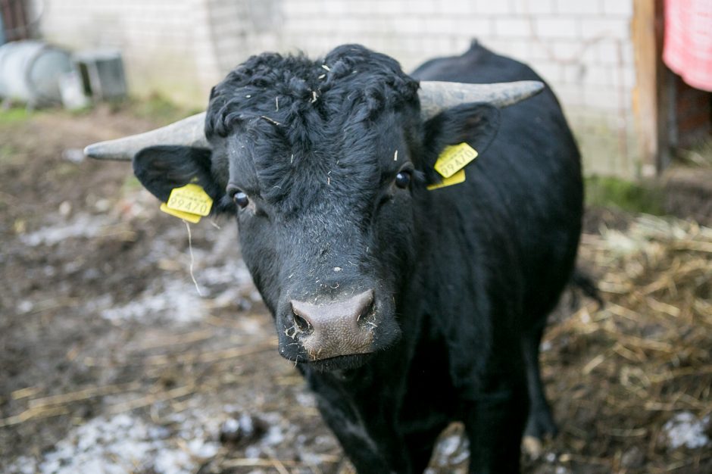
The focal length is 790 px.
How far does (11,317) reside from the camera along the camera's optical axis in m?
5.77

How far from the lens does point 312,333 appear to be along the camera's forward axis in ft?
6.94

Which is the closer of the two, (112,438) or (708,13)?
(708,13)

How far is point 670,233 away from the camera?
518cm

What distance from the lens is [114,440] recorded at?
422 cm

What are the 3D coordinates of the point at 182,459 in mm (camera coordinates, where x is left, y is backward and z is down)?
(880, -4008, 1130)

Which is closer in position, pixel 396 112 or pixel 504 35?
pixel 396 112

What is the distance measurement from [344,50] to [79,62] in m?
10.5

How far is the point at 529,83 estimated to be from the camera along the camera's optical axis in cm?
297

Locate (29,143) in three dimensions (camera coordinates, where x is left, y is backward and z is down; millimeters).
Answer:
(4340, -10508, -1242)

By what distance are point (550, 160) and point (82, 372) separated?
312 centimetres

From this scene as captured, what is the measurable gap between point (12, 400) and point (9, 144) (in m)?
6.84

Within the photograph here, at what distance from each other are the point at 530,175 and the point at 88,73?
408 inches

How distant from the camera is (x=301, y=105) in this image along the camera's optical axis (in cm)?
253

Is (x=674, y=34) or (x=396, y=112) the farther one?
(x=674, y=34)

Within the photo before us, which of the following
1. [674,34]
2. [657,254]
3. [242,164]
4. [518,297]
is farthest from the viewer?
[657,254]

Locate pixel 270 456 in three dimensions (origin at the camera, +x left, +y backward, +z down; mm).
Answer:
(423, -3930, 1093)

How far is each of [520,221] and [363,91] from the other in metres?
1.18

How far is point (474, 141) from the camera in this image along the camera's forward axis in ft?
9.44

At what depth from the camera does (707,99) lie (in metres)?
5.91

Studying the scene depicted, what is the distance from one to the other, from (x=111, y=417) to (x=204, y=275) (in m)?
1.81

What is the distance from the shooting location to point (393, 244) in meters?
2.58

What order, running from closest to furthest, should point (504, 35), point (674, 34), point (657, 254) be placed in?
point (674, 34), point (657, 254), point (504, 35)
